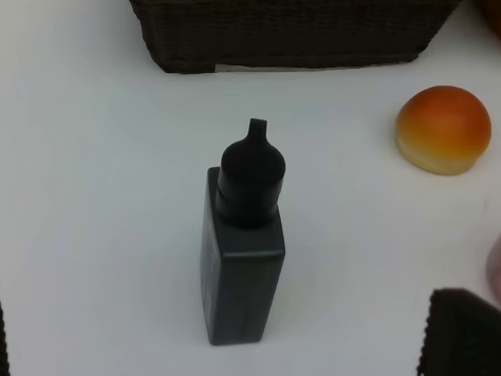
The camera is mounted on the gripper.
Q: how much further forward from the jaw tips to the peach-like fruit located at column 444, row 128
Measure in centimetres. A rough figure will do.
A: 33 cm
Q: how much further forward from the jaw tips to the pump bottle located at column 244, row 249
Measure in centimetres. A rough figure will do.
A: 15 cm
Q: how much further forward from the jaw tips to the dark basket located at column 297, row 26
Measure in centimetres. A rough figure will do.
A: 39 cm
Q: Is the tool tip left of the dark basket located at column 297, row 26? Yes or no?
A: yes
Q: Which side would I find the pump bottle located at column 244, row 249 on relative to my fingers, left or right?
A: right
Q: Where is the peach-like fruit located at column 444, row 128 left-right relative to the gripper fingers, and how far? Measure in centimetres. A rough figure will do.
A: right 17 cm
